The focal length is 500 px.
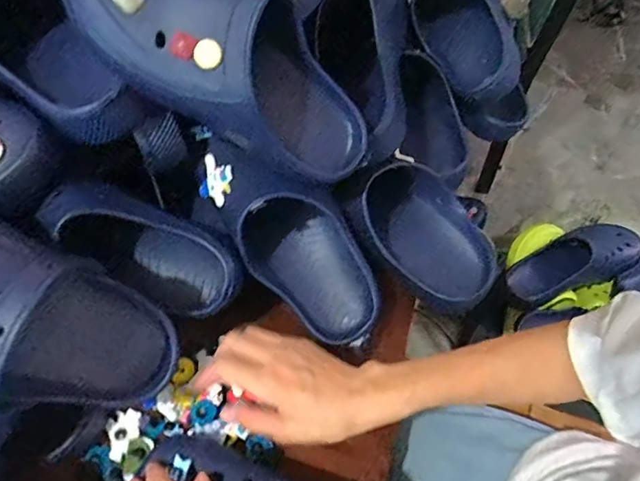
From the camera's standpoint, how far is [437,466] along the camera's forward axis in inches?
22.39

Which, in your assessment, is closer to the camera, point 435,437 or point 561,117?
point 435,437

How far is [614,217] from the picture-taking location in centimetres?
110.1

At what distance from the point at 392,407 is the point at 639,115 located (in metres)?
1.507

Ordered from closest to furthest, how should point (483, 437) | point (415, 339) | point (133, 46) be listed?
point (133, 46) → point (483, 437) → point (415, 339)

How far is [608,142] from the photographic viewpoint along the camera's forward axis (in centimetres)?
146.9

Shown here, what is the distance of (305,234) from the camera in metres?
0.532

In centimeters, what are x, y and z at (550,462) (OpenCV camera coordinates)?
(23.6, 22.6, 51.9)

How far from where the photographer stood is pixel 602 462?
50.2 centimetres

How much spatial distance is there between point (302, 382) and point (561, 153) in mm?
1326

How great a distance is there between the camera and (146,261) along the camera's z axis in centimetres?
50.4

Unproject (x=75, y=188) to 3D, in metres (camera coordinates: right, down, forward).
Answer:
(-0.223, -0.048, 0.466)

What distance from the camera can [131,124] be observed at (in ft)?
1.484

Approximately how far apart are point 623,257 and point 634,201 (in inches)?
22.97

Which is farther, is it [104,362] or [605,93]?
[605,93]

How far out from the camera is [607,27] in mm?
1616

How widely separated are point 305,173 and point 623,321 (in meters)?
0.287

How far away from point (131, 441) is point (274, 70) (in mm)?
364

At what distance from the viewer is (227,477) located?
41.5 centimetres

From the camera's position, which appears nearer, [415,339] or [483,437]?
[483,437]

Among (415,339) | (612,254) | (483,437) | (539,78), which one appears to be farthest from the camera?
(539,78)

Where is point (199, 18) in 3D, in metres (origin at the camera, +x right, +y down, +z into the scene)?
(-0.092, -0.169, 0.380)

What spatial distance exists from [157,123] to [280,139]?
124mm
